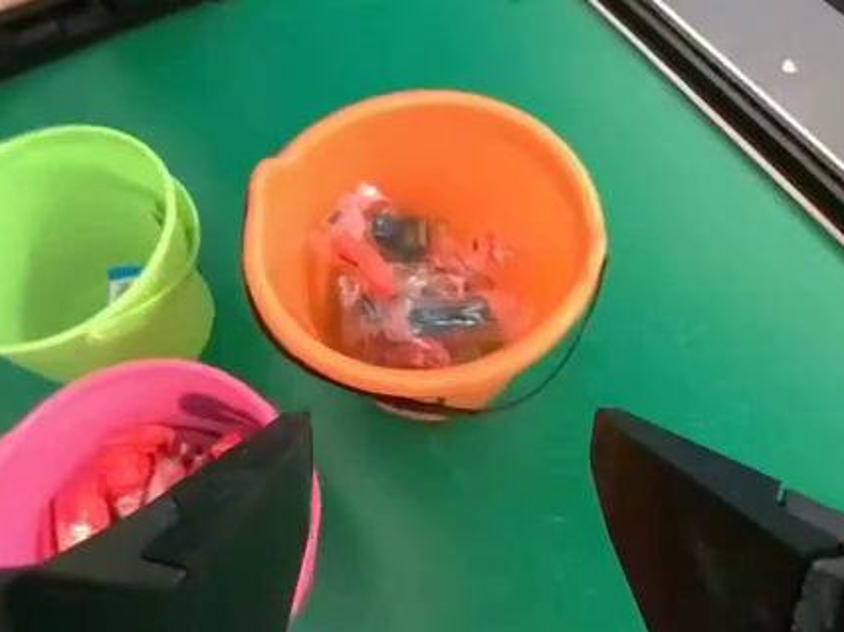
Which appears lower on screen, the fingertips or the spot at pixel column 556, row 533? The spot at pixel column 556, row 533
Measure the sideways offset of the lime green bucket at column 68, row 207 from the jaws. Left by 22.8 centimetres
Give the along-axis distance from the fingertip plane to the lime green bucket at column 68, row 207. 31.7 centimetres
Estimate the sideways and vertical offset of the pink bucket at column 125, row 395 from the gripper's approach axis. Left by 14.7 centimetres; down by 8.5 centimetres
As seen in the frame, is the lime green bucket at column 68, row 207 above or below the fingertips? Above
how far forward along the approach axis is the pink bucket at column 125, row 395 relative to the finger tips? 18.5 centimetres
